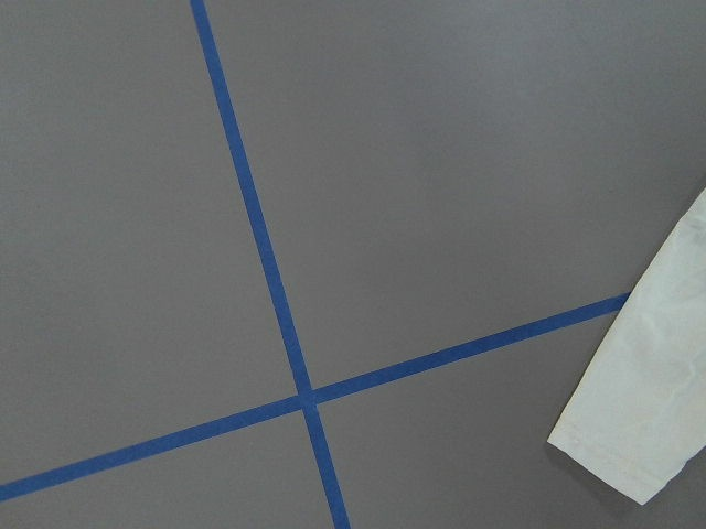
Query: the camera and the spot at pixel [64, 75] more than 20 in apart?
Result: No
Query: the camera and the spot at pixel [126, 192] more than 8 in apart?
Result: Yes
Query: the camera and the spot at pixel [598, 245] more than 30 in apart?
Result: No
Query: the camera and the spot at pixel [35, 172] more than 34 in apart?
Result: No
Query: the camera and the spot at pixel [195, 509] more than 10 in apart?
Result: Yes
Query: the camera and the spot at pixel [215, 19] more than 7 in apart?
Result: Yes
